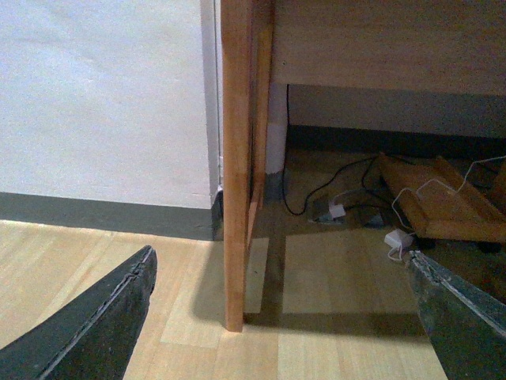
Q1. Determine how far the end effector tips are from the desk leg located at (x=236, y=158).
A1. 37.6cm.

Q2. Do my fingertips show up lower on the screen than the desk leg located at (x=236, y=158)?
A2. Yes.

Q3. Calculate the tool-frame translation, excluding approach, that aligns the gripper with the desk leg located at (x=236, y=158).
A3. Left 3.3cm, down 11.9cm.

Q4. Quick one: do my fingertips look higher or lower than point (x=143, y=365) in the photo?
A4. Higher.

